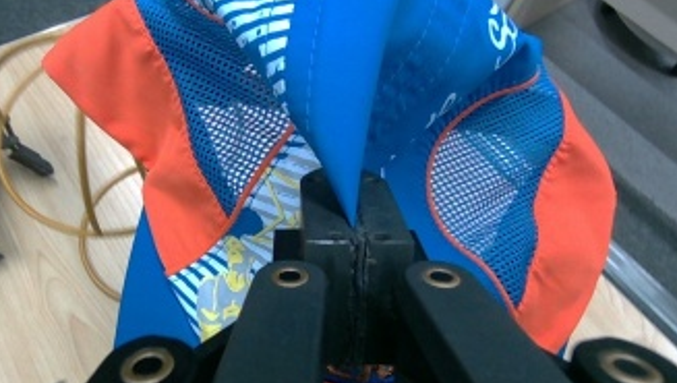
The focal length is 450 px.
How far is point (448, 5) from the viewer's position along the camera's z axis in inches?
4.52

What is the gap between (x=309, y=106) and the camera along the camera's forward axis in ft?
0.307

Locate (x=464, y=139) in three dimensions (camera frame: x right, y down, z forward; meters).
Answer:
(0.037, -0.016, 0.138)

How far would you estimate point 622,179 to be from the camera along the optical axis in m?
1.404

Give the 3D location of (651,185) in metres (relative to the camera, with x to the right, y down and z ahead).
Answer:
(0.927, -0.020, 1.414)

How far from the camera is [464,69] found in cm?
12.2

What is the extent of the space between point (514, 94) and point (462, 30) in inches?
1.27

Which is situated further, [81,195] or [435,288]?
[81,195]

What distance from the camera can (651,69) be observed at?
167.6cm

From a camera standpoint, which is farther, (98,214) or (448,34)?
(98,214)

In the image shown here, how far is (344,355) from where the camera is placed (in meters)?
0.084

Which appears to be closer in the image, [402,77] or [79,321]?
[402,77]

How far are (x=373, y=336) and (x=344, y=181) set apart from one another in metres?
0.030

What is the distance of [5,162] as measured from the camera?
43.9cm

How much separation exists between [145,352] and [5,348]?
1.365 feet

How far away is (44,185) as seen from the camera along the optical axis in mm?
436

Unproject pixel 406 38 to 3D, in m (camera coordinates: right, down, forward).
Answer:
(0.017, -0.038, 0.113)

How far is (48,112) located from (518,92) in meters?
0.509

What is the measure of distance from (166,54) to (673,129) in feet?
5.993

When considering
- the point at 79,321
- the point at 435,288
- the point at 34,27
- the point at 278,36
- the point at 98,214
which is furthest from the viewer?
the point at 34,27

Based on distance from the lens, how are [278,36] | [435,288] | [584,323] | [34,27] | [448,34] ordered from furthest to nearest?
[34,27] > [584,323] > [448,34] > [278,36] > [435,288]

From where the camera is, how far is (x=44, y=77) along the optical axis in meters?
0.494

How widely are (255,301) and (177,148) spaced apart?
0.283ft
